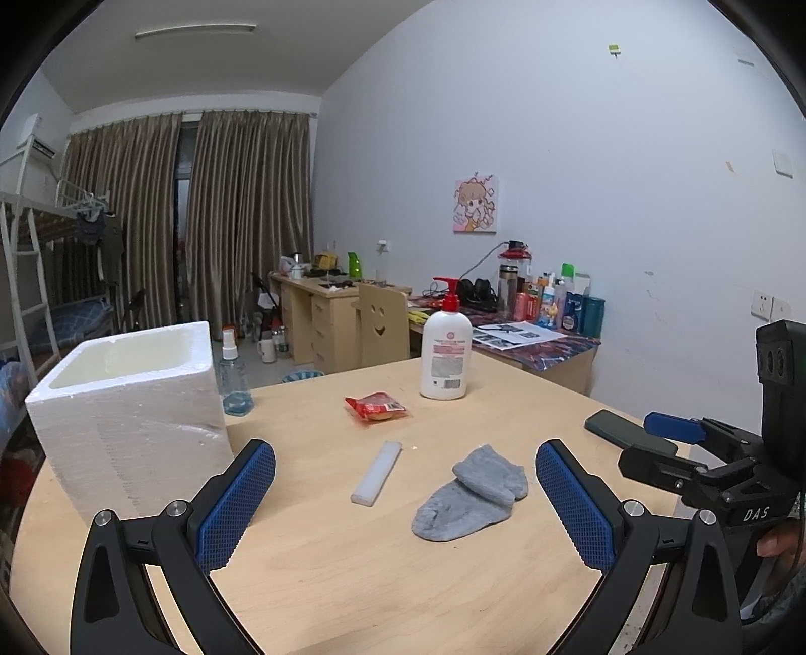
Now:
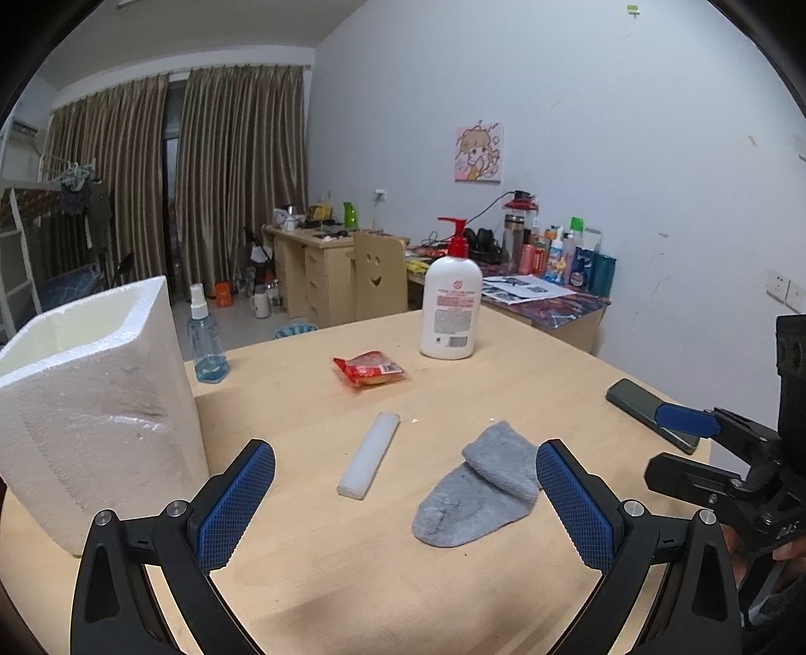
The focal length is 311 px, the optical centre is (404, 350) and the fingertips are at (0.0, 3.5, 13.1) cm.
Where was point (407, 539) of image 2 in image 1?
[407, 536]
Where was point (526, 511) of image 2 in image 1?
[506, 514]
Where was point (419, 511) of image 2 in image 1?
[417, 513]
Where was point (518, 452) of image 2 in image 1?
[499, 469]
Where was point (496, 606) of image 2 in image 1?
[482, 587]
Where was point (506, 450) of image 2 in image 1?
[489, 468]
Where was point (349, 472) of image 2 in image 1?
[361, 485]
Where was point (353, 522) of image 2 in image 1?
[365, 523]
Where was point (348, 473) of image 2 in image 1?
[360, 486]
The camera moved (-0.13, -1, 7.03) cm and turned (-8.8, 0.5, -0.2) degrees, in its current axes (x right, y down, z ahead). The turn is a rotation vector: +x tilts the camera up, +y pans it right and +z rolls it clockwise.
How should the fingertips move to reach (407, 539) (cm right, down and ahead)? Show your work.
Same point in image 1: (407, 536)
Lens distortion: large, but it mostly cancels out here
With the camera's turn undone = (407, 536) rotated by (8.8, -0.5, 0.2) degrees = (404, 476)
Disparity in y = 476 - 539 = -63 px
Pixels from centre = 476 - 350 = 126 px
Depth = (focal length * move down - pixels from centre * move ahead) / disparity = (311 * (-1) - 126 * 7.03) / (-63) = (-311 - 885.78) / (-63) = -1196.78 / (-63) = 19.0 cm
Right of the camera ~ 0.2 cm
Down from the camera ~ 13.3 cm
Offset = (right, down, depth) - fingertips = (0.2, 13.3, 19.0) - (0.0, 3.5, 13.1) = (0.2, 9.8, 5.9) cm
Between the fingers? no
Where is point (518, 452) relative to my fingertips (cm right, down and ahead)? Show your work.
Same point in image 1: (499, 469)
Lens distortion: too large to triangulate
Estimated depth ~ 24.8 cm
Right of the camera ~ 9.9 cm
Down from the camera ~ 8.9 cm
Offset = (right, down, depth) - fingertips = (9.9, 8.9, 24.8) - (0.0, 3.5, 13.1) = (9.9, 5.4, 11.7) cm
Between the fingers? no
